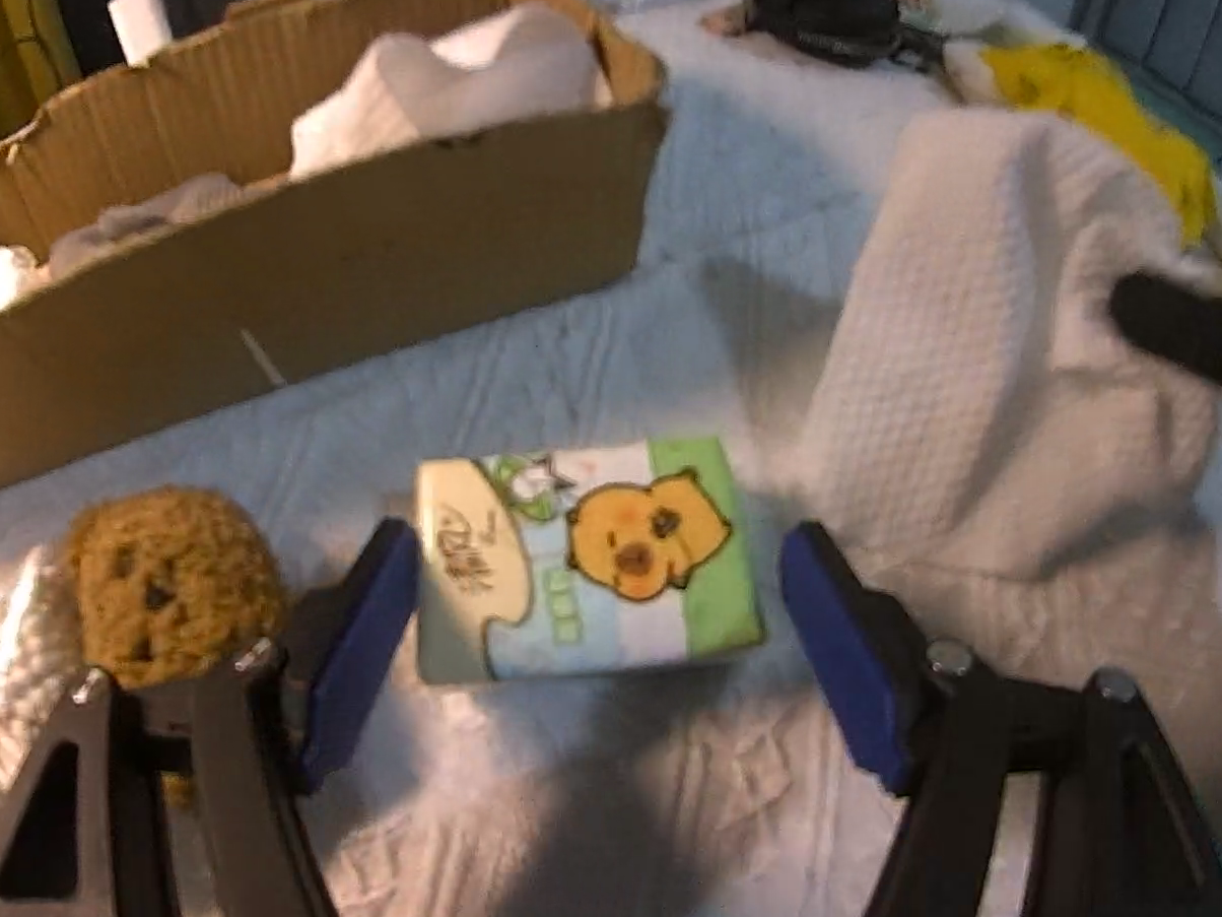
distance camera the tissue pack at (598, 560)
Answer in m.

~0.109 m

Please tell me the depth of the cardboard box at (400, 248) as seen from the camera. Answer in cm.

~13.8 cm

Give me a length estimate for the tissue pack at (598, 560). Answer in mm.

~60 mm

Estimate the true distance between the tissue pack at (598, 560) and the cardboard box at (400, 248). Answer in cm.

~8.3 cm

